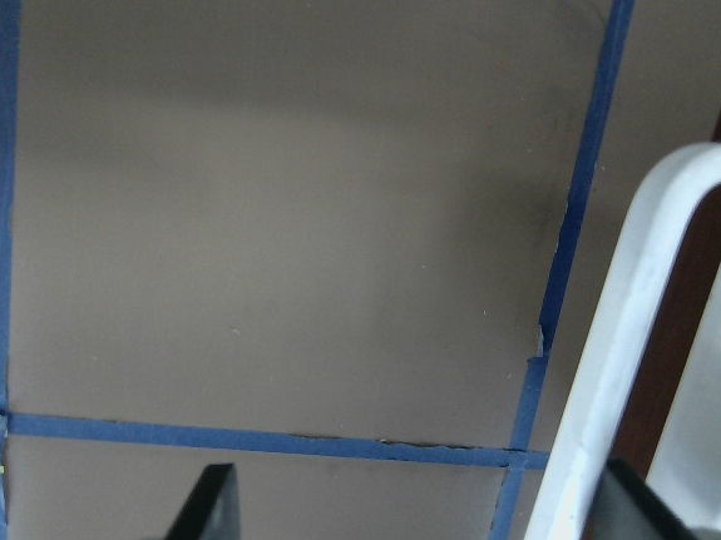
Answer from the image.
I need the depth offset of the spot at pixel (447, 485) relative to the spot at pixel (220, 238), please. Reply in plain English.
The spot at pixel (447, 485) sits 1.8in further back.
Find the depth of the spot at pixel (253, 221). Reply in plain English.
It's about 9.7in away.
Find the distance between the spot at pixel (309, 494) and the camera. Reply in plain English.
The spot at pixel (309, 494) sits about 11.1in away.
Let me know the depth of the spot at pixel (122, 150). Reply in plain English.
Depth: 9.1in.
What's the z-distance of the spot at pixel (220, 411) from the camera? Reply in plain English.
I'd say 10.4in.
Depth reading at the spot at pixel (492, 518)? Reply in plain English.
Around 11.8in.
